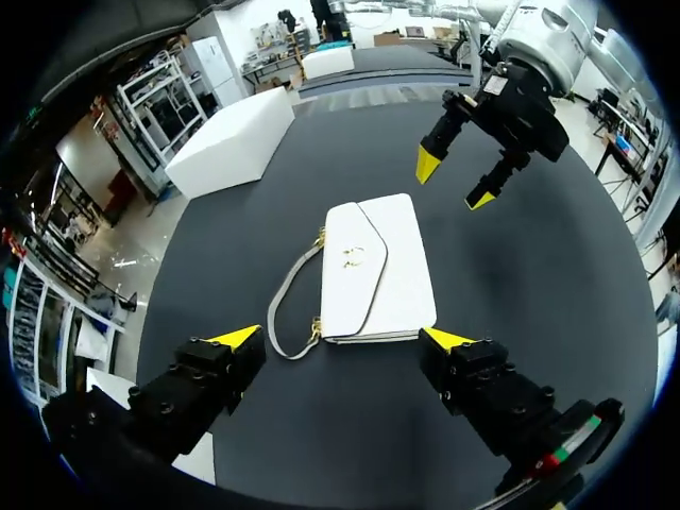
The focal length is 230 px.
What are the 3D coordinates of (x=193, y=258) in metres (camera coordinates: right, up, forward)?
(-0.343, -0.012, 0.450)

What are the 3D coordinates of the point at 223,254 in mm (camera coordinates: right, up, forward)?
(-244, -2, 430)

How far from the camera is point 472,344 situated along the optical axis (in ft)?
0.254

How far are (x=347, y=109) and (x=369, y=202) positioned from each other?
0.551m

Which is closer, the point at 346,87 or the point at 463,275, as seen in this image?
the point at 463,275

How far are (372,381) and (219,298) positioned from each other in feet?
1.000

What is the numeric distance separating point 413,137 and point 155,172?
3.529 metres

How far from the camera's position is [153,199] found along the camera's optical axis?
105.16 inches

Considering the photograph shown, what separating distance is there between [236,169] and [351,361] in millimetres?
517

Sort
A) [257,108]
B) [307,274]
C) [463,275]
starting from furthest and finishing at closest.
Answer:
[257,108], [307,274], [463,275]

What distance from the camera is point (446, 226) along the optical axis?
348 millimetres

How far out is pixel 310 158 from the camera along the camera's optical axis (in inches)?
21.32

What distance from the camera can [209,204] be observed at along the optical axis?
21.71 inches

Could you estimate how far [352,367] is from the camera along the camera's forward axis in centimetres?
26.8

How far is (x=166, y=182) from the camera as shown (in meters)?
2.682

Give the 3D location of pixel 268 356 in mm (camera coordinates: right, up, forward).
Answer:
(-106, -153, 299)

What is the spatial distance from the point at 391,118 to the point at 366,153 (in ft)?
0.704

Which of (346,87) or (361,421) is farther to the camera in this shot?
(346,87)

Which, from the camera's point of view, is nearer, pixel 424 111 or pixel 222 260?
pixel 222 260

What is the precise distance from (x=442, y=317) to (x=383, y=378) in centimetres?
11.4

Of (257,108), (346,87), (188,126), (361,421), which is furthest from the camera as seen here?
(188,126)

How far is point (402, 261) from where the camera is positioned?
271 mm

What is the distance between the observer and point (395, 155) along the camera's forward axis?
0.476 m
